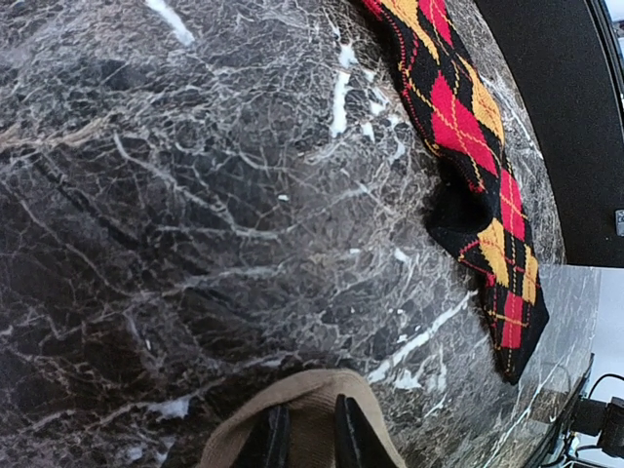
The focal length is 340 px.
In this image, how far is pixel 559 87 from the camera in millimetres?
175

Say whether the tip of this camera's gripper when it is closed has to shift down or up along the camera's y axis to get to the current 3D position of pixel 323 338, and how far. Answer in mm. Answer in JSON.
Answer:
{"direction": "up", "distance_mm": 20}

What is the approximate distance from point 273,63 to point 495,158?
0.11m

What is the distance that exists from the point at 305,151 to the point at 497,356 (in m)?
0.18

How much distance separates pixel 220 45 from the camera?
0.08 m

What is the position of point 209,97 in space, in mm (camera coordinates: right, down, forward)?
(-26, -37, 83)

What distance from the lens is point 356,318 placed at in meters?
0.11

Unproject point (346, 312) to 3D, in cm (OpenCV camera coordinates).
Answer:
(1.4, 2.6, 11.0)

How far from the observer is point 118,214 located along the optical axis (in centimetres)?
7.2

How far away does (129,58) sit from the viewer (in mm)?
70

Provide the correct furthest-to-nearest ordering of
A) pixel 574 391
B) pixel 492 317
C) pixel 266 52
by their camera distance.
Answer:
pixel 574 391, pixel 492 317, pixel 266 52

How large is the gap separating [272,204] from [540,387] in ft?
1.11

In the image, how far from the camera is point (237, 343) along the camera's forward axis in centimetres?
8.9

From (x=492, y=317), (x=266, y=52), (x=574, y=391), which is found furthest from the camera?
(x=574, y=391)

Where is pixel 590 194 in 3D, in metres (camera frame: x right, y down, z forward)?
(0.244, -0.034, 0.211)

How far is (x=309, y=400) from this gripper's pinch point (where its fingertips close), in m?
0.006

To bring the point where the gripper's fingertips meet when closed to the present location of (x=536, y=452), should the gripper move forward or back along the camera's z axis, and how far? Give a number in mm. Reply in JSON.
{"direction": "back", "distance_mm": 43}

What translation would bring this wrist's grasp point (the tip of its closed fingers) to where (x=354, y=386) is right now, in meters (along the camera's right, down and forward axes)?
(0.016, 0.000, 0.019)

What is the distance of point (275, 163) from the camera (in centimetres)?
9.5

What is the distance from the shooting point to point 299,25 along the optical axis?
98mm

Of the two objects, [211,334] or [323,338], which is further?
[323,338]

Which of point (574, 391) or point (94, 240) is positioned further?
point (574, 391)

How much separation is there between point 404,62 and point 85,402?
0.15 metres

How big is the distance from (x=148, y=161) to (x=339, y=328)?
7.8 centimetres

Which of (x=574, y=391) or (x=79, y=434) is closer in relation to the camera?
(x=79, y=434)

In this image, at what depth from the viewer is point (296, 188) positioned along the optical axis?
9.9cm

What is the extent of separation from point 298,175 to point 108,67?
0.205ft
